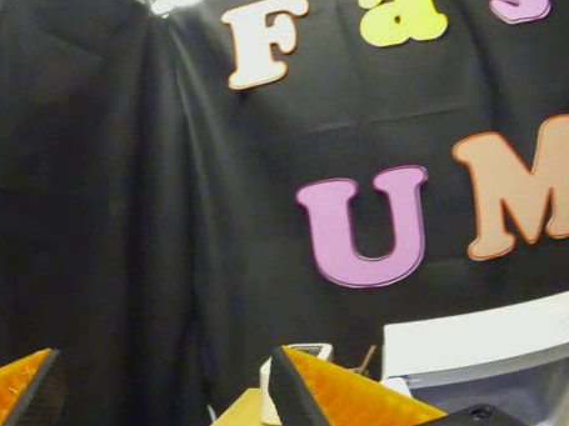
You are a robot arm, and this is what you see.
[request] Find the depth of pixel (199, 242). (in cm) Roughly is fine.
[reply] 111 cm.
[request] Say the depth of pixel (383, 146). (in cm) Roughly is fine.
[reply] 97 cm.
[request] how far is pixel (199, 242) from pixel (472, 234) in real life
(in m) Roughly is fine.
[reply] 0.73 m.
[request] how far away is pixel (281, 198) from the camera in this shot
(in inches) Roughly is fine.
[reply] 41 in.
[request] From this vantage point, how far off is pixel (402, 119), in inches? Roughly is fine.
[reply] 38 in.
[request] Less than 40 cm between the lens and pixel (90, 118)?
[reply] No.
